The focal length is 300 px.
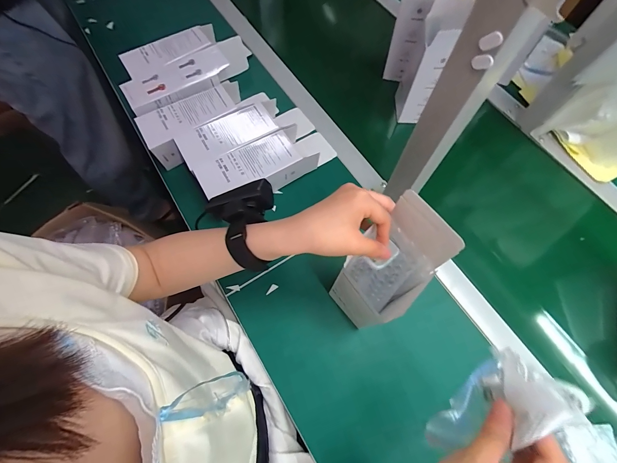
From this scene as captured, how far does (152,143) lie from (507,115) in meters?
0.665

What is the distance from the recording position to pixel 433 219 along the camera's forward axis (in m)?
0.261

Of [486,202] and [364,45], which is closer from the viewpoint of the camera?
[486,202]

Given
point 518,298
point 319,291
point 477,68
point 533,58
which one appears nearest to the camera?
point 477,68

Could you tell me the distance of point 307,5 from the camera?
875mm

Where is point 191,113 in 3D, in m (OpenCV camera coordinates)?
(-0.200, -0.202, 0.513)

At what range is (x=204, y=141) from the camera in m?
0.495

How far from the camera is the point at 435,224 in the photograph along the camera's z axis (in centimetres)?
26.2

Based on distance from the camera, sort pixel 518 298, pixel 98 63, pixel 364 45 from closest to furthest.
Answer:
pixel 98 63, pixel 518 298, pixel 364 45

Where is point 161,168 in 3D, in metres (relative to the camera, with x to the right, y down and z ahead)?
(-0.260, -0.112, 0.531)

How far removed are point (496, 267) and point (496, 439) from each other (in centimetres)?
78.7

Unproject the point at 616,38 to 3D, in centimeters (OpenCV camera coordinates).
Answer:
(41.2, -25.8, 40.1)

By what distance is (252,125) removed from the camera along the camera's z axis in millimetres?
506

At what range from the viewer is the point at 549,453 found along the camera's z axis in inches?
7.82

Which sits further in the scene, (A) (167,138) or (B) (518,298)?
(B) (518,298)

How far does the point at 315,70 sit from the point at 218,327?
97.6 centimetres

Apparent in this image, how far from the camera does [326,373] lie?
44.2 centimetres

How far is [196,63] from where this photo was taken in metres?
0.556

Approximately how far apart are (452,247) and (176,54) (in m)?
0.590

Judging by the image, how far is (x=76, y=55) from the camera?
0.680 metres

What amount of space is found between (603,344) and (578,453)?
238 millimetres

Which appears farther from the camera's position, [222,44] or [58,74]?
[58,74]

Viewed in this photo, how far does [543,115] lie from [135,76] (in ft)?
2.442
